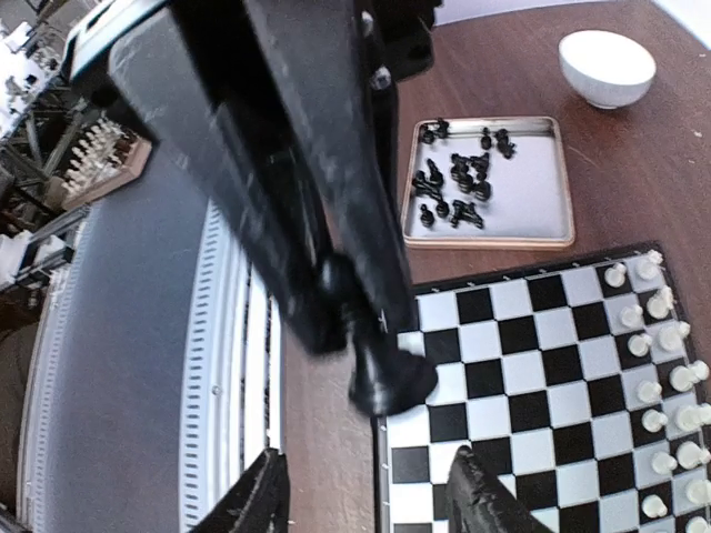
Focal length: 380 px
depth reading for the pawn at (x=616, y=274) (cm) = 27.0
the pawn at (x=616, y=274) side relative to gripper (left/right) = right
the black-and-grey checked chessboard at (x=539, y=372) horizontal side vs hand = right
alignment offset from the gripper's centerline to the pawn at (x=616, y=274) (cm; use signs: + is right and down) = [21.3, 3.0]
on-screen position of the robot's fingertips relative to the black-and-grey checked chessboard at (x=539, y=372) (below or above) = below
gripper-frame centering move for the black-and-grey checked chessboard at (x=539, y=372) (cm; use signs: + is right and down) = [13.7, 9.7]
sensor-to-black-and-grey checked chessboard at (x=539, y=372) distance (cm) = 26.4
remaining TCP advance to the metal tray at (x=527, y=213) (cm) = 27.6
